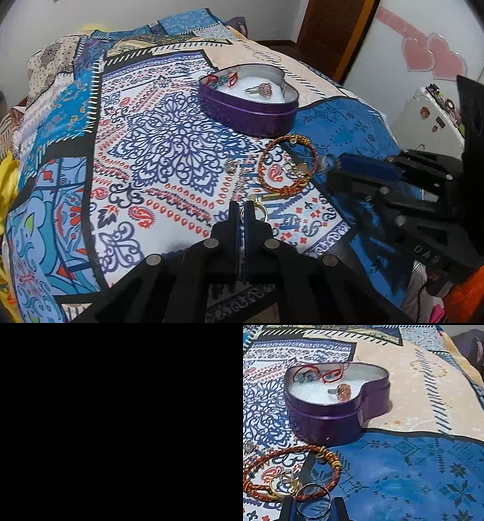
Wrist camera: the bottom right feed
Pick the nearer of the purple heart-shaped tin located at x=338, y=420 and point x=374, y=356.
purple heart-shaped tin located at x=338, y=420
what depth is point x=264, y=475 at
Give it in cm. Leave out the unit.
14.2
point x=381, y=465 further from lens than point x=438, y=376
(yes/no)
no
